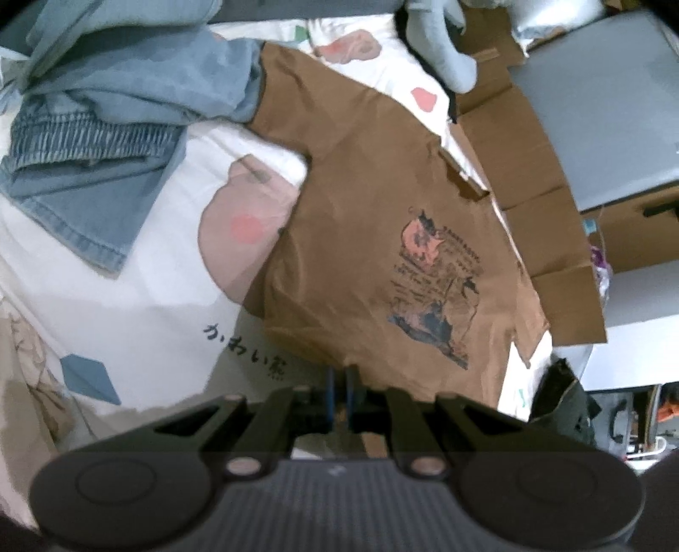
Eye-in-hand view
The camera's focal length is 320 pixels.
With the brown t-shirt at (x=361, y=204) set to zero depth, the point at (x=399, y=74) sits at 112 mm.
Looking through the camera, the white cartoon-print bedsheet at (x=141, y=272) is about 242 mm away.
Of the point at (x=172, y=76) and the point at (x=338, y=227), the one farther from the camera is the point at (x=338, y=227).
The point at (x=152, y=474) sits 50 mm from the camera.
Going straight from the brown t-shirt at (x=361, y=204) to the white cartoon-print bedsheet at (x=141, y=272) covers 281 mm.
